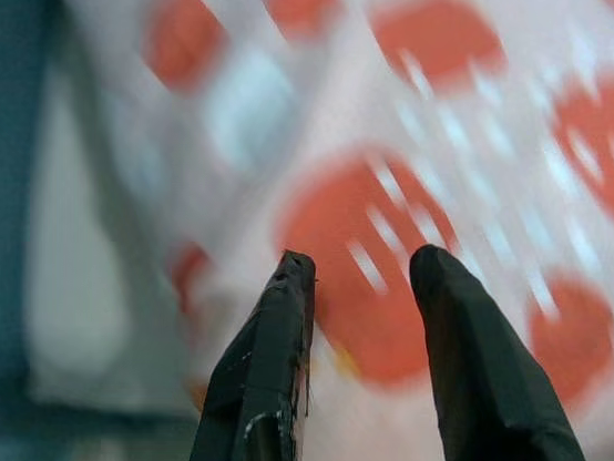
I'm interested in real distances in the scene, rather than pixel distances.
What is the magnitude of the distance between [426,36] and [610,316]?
133 mm

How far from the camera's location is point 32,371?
36.8cm

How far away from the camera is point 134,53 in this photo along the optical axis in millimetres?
239

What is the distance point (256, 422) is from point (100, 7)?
0.279 metres

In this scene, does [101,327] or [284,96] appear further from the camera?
[101,327]

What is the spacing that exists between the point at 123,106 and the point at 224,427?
0.711 feet

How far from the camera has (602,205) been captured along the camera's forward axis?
16.5 cm

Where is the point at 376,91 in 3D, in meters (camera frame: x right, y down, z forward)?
(0.029, -0.057, 0.184)

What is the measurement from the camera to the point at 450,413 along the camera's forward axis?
0.076m

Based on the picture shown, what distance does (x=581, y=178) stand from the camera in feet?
0.550

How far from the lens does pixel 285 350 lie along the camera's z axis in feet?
0.243

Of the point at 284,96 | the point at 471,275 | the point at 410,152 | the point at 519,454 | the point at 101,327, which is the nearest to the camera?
the point at 519,454

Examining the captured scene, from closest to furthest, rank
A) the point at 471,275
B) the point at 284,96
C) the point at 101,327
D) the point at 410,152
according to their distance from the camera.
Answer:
the point at 471,275 → the point at 410,152 → the point at 284,96 → the point at 101,327

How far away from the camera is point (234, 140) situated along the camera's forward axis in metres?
0.204

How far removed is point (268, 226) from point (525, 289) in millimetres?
95

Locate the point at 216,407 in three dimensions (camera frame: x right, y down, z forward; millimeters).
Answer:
(-13, 26, 68)

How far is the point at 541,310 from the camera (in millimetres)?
157

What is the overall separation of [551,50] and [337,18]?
0.094 metres

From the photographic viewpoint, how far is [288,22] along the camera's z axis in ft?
0.677

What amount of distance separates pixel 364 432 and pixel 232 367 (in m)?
0.090

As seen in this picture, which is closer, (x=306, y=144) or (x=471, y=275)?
(x=471, y=275)

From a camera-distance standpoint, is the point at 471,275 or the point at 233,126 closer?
the point at 471,275

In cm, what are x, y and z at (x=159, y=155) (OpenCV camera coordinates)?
(-7.3, -3.7, 22.5)
